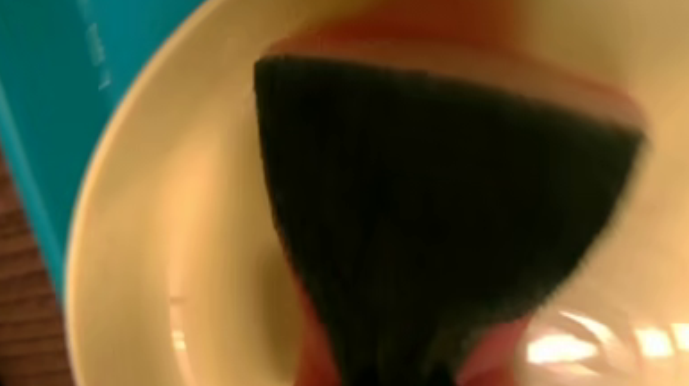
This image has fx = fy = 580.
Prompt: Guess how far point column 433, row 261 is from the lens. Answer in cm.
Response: Around 8.4 centimetres

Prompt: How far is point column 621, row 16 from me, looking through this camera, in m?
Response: Around 0.088 metres

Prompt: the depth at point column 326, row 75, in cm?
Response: Around 8.5 centimetres

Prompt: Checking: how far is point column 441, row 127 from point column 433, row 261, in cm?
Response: Around 1.9 centimetres

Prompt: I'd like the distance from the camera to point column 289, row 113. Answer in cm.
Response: Around 8.6 centimetres

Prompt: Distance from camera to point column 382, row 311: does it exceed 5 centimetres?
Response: Yep

